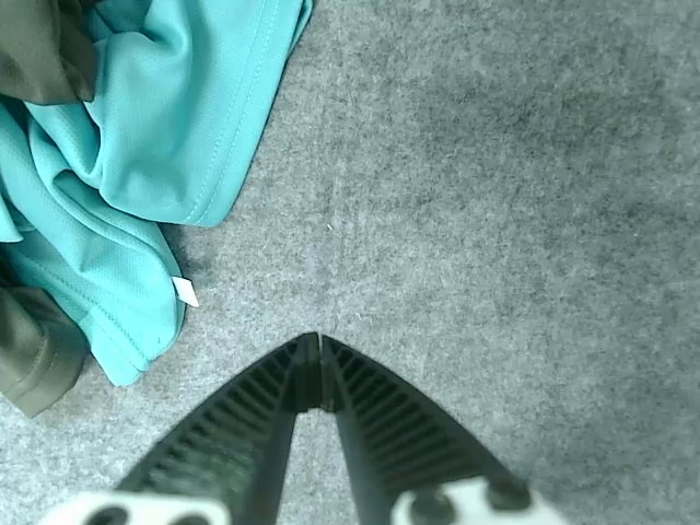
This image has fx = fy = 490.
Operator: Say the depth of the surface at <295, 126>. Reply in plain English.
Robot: Looks like 21.6 centimetres.
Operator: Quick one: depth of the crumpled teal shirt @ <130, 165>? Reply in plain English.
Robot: The camera is 19.1 centimetres from the crumpled teal shirt @ <130, 165>.
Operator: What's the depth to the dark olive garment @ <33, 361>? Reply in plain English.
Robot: It's about 21.6 centimetres away.
